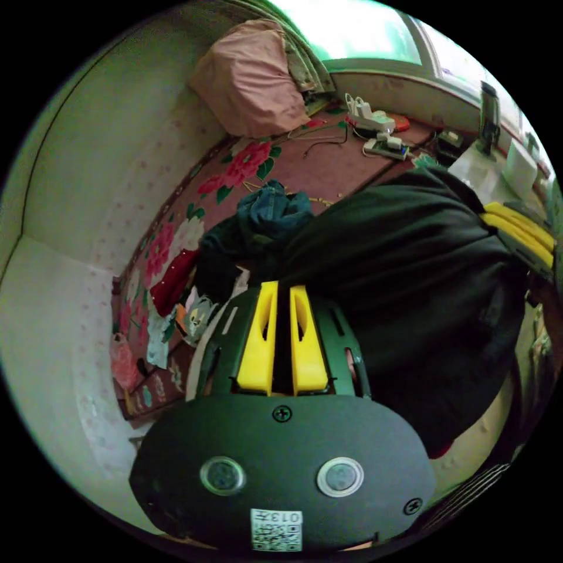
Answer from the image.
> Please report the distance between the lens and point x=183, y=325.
412 mm.
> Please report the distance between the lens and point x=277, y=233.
341 mm.
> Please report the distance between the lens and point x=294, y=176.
443 mm.
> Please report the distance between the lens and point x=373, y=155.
337 mm.
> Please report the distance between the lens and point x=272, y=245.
348 mm.
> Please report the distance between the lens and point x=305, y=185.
409 mm.
